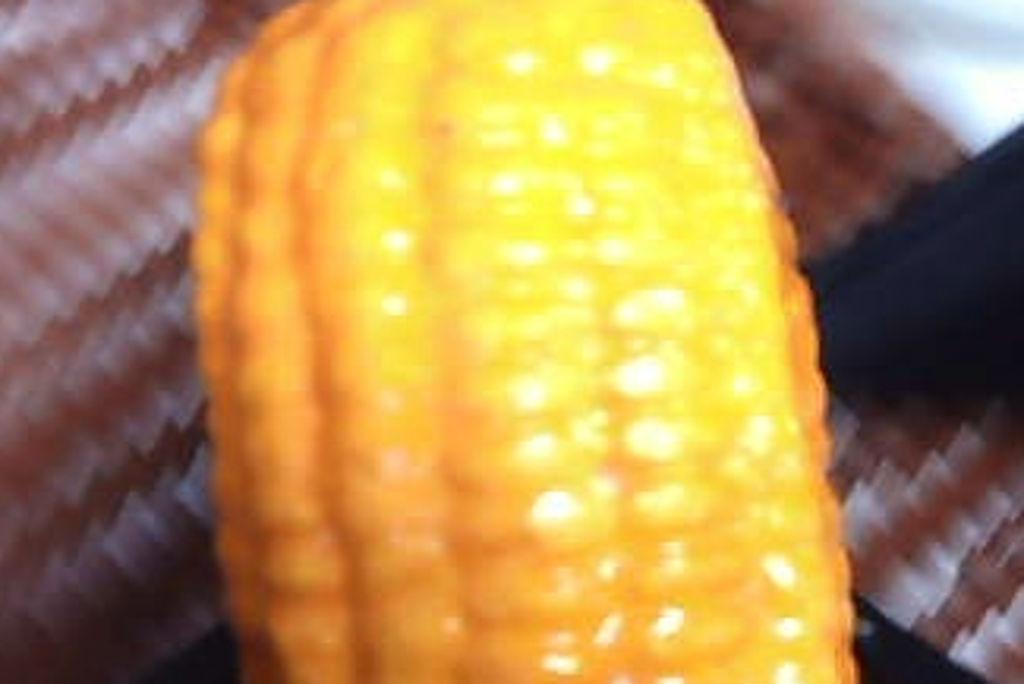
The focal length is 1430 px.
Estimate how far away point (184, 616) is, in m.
0.195
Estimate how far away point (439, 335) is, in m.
0.095
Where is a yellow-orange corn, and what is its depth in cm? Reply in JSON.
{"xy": [537, 568], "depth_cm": 9.4}
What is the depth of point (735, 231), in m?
0.104
